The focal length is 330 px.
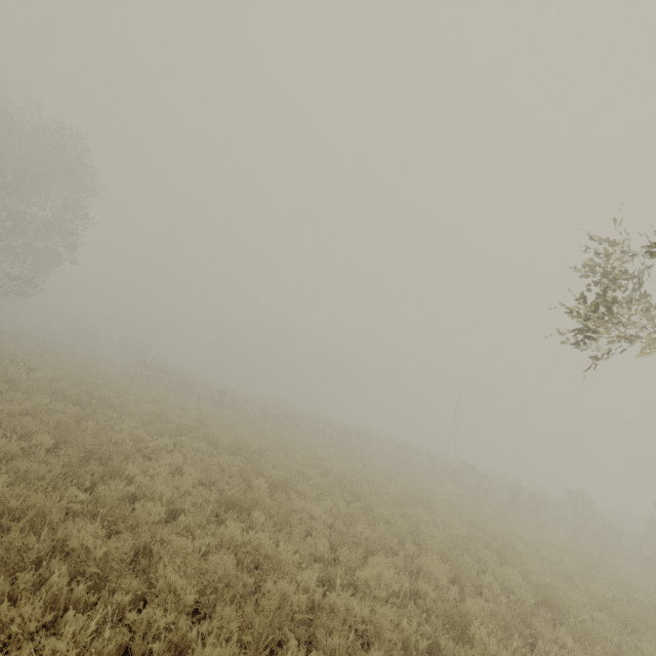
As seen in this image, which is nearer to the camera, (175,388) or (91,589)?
(91,589)

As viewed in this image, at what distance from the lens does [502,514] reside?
16781 millimetres

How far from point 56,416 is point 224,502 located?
6263mm

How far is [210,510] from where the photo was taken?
697cm

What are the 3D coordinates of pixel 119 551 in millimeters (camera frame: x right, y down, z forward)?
(-2832, 3041, 4453)

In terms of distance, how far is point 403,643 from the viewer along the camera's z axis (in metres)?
4.82

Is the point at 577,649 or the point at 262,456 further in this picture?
the point at 262,456

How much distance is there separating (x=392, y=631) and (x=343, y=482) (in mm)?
7451

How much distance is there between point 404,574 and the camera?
718 centimetres

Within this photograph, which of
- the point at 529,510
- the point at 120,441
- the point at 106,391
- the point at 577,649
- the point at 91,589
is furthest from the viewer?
the point at 529,510

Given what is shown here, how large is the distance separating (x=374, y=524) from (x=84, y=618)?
25.7 ft

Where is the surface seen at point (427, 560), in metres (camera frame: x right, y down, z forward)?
(2.08, 4.83, 6.82)

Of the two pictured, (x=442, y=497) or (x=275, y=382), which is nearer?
(x=442, y=497)

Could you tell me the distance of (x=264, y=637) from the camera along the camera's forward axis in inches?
155

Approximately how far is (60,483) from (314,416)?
97.7ft

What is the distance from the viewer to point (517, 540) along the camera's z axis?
11.8 m

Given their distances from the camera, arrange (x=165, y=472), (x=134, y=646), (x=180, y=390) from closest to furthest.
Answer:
(x=134, y=646) < (x=165, y=472) < (x=180, y=390)

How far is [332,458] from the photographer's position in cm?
1714

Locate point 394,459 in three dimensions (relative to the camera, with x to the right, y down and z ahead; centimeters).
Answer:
(466, 929, 2314)

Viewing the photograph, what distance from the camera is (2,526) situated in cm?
442

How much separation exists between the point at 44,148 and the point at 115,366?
18611mm
